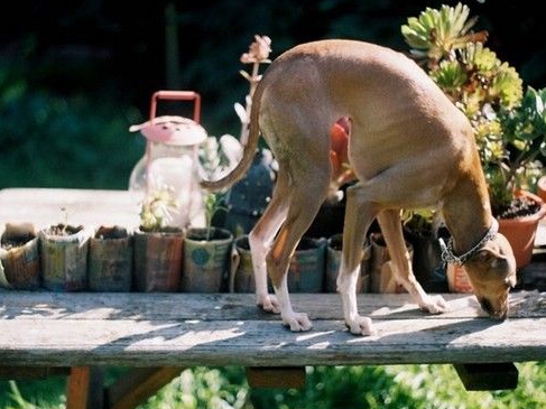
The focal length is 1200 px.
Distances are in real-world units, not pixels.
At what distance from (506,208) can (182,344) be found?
112cm

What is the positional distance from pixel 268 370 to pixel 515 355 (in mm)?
649

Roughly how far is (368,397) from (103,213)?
3.91 ft

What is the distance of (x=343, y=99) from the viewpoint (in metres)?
3.11

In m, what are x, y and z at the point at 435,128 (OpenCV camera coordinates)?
(0.42, -0.20, 3.11)

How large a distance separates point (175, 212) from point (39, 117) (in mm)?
3615

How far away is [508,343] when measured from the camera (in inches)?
125

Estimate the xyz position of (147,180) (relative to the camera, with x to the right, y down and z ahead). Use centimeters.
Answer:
(-39, -7, 369)

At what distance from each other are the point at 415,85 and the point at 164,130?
848 millimetres

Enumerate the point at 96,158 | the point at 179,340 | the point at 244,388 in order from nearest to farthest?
1. the point at 179,340
2. the point at 244,388
3. the point at 96,158

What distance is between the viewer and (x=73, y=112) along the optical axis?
7.16m

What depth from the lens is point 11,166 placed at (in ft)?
21.5

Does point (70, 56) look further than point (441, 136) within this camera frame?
Yes

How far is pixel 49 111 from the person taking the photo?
7.12 meters

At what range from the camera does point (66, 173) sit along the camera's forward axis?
6.57 meters

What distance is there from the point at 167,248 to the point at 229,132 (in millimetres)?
3464

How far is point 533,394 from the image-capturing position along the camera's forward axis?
442cm

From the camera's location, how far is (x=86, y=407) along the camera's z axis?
3696 mm

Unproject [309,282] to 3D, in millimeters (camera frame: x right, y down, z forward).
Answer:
(108, 230, 3530)

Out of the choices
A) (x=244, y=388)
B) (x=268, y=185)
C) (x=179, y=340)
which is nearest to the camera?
(x=179, y=340)

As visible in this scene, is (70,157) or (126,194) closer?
(126,194)

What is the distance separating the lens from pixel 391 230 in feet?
11.0

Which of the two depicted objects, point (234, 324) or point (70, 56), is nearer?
point (234, 324)
